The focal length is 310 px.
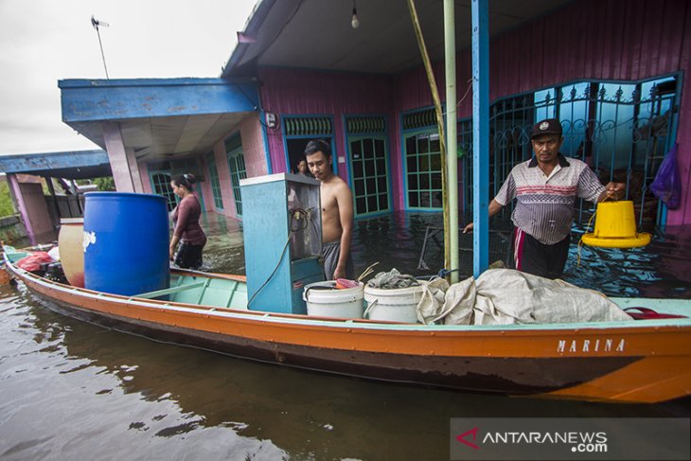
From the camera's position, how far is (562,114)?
19.1ft

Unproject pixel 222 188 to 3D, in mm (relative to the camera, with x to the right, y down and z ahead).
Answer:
(-5034, -1710, 12758)

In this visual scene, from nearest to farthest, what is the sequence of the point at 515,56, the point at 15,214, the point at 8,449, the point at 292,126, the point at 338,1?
1. the point at 8,449
2. the point at 338,1
3. the point at 515,56
4. the point at 292,126
5. the point at 15,214

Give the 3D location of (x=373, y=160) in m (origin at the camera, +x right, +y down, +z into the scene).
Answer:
(0.75, -1.89, 8.38)

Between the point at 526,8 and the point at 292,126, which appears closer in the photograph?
the point at 526,8

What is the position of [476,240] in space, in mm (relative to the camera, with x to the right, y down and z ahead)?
(953, 76, 2258)

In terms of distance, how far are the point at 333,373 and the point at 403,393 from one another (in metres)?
0.55

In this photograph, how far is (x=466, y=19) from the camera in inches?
214

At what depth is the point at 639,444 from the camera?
156cm

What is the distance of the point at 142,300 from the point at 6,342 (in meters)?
2.43

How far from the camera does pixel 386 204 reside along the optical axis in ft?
28.9

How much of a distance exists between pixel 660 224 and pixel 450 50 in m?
5.19

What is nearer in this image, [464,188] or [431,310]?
[431,310]

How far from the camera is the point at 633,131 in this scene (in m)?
4.76

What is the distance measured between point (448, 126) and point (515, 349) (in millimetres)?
1468

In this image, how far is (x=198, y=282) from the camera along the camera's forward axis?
12.9ft

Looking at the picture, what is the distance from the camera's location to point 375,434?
1891 millimetres

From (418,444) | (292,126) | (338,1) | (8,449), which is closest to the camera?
(418,444)

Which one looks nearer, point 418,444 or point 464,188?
point 418,444

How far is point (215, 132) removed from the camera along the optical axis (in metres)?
9.34

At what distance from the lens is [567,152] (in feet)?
20.0

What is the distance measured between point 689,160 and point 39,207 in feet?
69.2

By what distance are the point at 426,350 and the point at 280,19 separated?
526cm
